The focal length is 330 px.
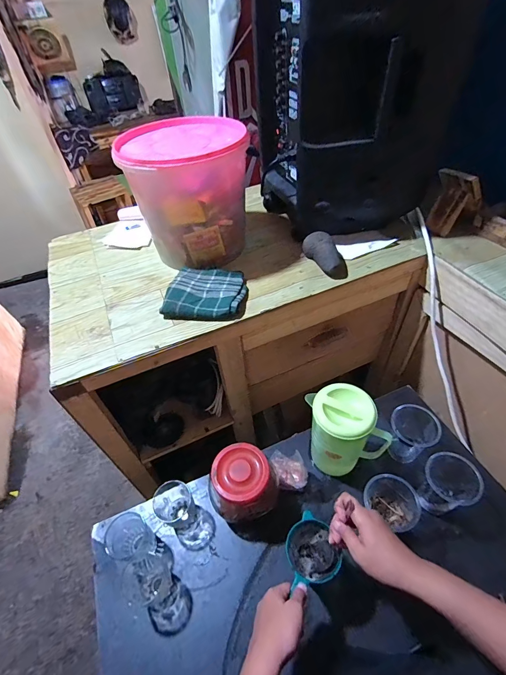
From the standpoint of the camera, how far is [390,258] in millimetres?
720

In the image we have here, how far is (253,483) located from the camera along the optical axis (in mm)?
578

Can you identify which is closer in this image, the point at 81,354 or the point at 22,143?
the point at 81,354

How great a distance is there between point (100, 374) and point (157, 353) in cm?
10.0

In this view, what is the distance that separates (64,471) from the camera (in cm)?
150.2

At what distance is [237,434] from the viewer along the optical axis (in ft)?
3.006

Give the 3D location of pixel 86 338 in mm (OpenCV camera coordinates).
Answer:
(-306, 2, 608)

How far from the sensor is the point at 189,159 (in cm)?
57.3

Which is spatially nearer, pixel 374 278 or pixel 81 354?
pixel 81 354

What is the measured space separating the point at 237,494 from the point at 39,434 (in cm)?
153.8

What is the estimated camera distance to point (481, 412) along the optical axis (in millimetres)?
744

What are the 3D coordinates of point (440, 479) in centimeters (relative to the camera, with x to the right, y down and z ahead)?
(38.3, 29.0, 67.4)

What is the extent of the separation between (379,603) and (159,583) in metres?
0.381

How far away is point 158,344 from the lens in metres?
0.582

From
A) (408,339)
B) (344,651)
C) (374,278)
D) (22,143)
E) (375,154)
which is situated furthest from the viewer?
(22,143)

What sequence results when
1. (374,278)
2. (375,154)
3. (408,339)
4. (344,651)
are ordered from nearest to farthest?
(344,651) < (375,154) < (374,278) < (408,339)

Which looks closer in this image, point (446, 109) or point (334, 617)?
point (334, 617)

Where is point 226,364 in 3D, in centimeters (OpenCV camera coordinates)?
(-5.5, 5.6, 67.7)

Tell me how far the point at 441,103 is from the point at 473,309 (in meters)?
0.398

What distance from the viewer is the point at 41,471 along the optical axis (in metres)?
1.537

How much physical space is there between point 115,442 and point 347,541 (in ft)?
1.614

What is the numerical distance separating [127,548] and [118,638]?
133 millimetres

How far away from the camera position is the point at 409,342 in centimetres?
87.1
